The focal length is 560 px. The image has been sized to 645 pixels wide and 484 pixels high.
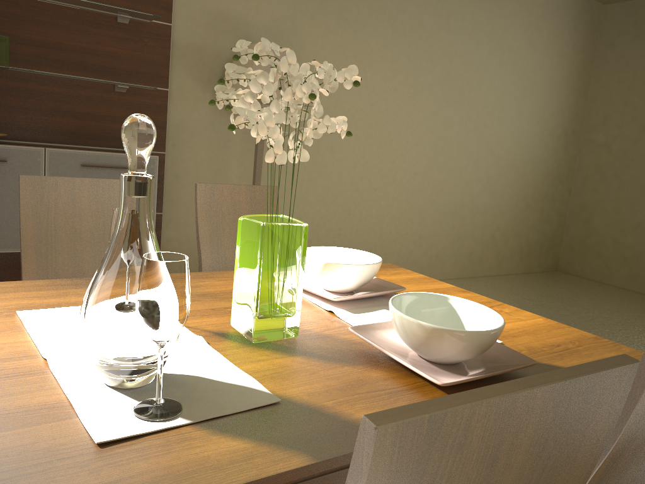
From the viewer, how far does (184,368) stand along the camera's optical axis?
38.6 inches

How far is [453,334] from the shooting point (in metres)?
1.02

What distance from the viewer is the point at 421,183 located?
16.7 feet

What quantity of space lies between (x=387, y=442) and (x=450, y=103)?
5.04 metres

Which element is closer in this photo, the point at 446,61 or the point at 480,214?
the point at 446,61

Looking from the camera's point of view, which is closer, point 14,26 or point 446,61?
point 14,26

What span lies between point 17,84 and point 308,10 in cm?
206

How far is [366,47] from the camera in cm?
447

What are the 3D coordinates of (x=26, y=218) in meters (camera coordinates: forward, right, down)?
(1.74, -0.92, -0.07)

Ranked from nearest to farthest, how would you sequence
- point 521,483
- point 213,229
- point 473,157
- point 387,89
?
point 521,483 → point 213,229 → point 387,89 → point 473,157

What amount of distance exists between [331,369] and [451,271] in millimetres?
4689

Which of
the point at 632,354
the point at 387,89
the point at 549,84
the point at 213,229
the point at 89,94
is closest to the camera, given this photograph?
the point at 632,354

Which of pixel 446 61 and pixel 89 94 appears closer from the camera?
pixel 89 94

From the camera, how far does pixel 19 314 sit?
45.7 inches

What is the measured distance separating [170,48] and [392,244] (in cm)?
252

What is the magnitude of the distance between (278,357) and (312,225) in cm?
346

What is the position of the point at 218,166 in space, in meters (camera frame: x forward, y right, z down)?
(3.97, -0.74, -0.53)

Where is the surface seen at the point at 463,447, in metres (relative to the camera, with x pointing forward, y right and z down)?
(0.45, 0.11, 0.17)

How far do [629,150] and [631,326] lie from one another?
89.7 inches

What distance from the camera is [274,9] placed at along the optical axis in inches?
156

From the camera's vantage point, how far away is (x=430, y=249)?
534 centimetres

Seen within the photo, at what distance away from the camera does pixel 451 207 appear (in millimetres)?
5384

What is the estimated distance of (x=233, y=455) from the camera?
0.74 meters
